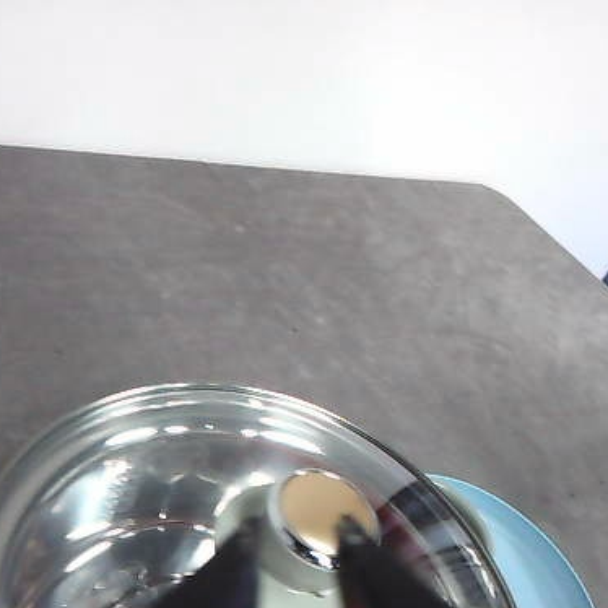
Q1. I want to know the distance between the gripper fingertips and the lid at (112, 508).
A1. 0.245 m

